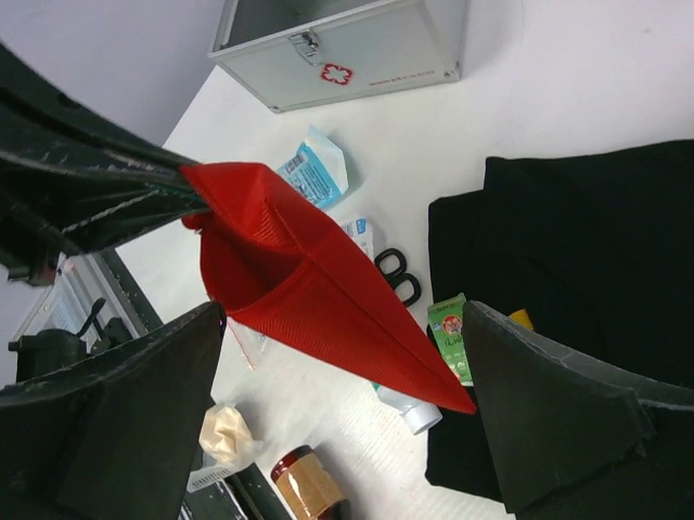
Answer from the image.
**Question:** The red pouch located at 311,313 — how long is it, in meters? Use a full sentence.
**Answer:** The physical length of the red pouch located at 311,313 comes to roughly 0.154m.

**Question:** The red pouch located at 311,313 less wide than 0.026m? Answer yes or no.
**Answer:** no

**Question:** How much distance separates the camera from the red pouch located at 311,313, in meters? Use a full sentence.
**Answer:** The camera's distance to the red pouch located at 311,313 comes out to 0.163m.

